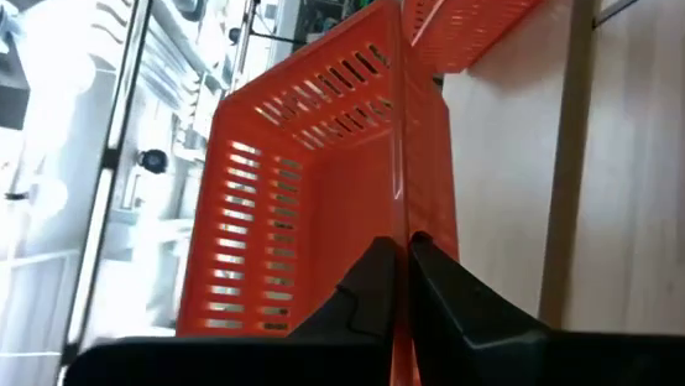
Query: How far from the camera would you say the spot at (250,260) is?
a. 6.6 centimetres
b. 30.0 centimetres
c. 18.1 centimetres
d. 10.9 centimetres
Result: c
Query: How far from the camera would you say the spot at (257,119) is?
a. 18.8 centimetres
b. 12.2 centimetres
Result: a
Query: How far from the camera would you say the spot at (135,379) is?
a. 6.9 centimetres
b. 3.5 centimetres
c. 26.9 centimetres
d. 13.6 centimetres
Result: b
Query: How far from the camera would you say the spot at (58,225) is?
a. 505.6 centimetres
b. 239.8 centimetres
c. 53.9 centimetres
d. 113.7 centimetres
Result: b
